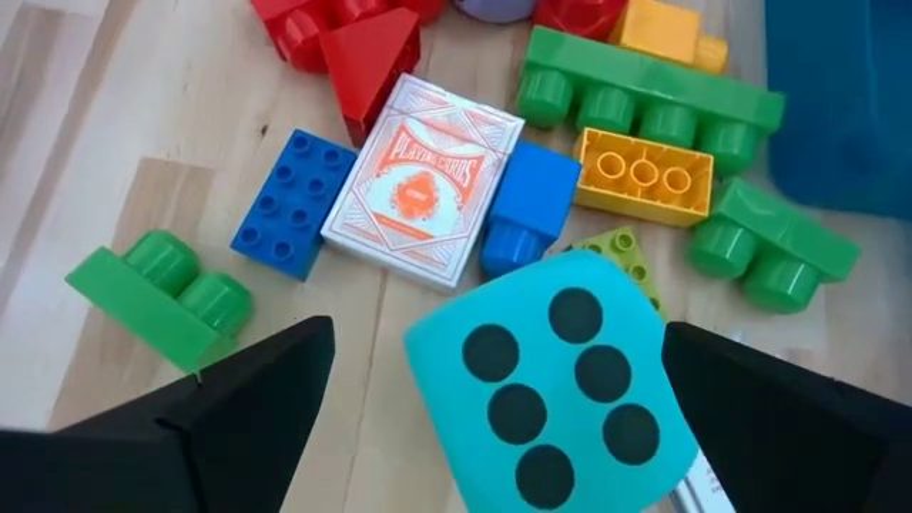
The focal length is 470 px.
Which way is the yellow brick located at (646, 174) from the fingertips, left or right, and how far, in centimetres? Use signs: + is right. +8.0
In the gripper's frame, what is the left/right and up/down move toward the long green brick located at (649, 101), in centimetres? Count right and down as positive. +8.3, -4.9
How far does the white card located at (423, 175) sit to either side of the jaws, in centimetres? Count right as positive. -2.6
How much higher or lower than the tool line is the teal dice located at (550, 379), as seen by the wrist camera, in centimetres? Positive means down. +2.6
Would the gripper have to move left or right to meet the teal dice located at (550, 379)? right
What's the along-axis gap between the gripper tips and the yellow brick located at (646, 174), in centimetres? 12.7
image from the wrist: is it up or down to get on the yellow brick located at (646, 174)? up
